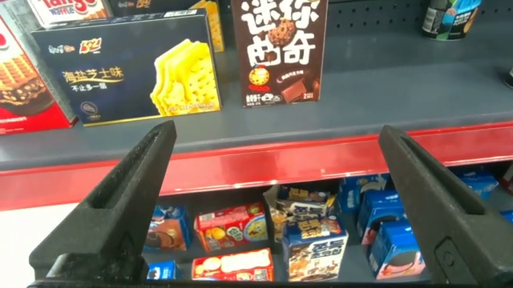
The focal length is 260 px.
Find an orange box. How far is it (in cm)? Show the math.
Position in the image: (246, 266)
Edges: (192, 264), (272, 264)
Size in pixels = 272 − 192 = 80 px
Real size ≈ 15.2 cm
Distance from the camera = focal length × real size ÷ size in pixels = 260 × 15.2 ÷ 80 = 49.4 cm
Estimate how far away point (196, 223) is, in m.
0.58
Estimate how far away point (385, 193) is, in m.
0.55
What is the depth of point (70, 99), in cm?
28.0
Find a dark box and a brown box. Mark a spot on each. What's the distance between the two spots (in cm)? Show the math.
Dark box: at (134, 72), depth ≈ 26.6 cm
Brown box: at (280, 25), depth ≈ 24.8 cm
Difference in the image plane ≈ 15.3 cm
Depth difference = 26.6 − 24.8 = 1.8 cm
Total distance = √(difference in the image plane² + depth difference²) = √(15.3² + 1.8²) = 15.4 cm
